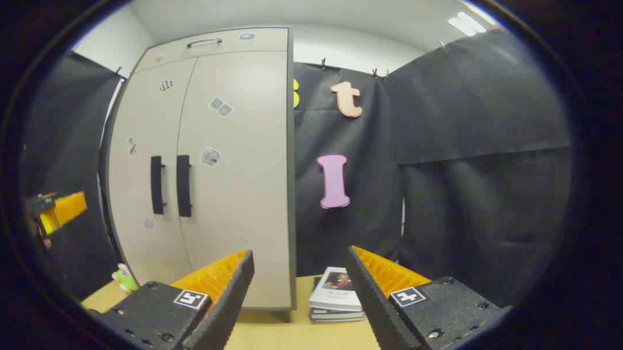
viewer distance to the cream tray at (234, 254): not visible
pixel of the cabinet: (213, 169)
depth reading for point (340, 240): 110.0 centimetres
